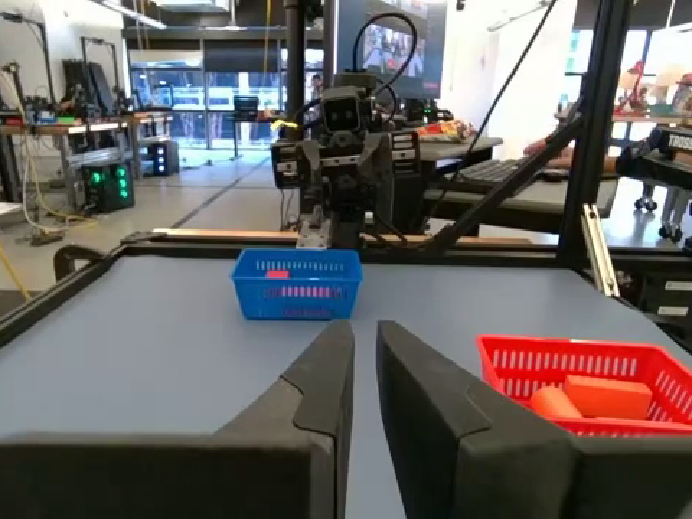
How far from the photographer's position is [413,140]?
571mm

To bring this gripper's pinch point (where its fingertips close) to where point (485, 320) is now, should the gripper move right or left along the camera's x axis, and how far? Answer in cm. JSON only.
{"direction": "right", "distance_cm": 16.6}

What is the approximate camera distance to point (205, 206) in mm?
4661

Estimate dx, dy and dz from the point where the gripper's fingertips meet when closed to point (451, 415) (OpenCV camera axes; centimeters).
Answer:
(1.1, 0.1, -4.6)

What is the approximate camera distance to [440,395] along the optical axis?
0.070m

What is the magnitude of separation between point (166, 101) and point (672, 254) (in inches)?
208.69

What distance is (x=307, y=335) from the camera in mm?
526

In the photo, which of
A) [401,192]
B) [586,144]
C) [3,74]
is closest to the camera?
[586,144]

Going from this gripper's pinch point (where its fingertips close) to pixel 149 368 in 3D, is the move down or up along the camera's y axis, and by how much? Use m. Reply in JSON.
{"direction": "down", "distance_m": 0.088}

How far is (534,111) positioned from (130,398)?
5188 mm

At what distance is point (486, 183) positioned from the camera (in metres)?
0.979

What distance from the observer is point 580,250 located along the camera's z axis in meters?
0.759

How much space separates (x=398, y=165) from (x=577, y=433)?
363 mm

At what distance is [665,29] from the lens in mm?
4452

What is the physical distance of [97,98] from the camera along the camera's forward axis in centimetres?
435.2

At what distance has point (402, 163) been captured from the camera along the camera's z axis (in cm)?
58.5

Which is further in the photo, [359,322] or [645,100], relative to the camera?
[645,100]

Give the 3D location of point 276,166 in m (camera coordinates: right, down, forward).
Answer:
(-0.089, -0.118, 0.591)

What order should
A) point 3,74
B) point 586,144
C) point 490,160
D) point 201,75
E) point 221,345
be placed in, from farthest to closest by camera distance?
point 201,75 > point 3,74 > point 490,160 > point 586,144 > point 221,345

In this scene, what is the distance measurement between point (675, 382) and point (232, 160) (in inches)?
221.41

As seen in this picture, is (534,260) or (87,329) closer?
(87,329)

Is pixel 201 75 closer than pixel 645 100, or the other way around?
pixel 645 100

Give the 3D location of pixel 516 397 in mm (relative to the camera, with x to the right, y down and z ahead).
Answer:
(151, 122, 419)

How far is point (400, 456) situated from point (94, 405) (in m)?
0.391

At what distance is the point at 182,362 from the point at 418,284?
0.358 m

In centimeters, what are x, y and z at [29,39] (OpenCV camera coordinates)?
(-296.1, -206.0, 417.9)

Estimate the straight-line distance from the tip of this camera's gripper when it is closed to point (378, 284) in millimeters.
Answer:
573
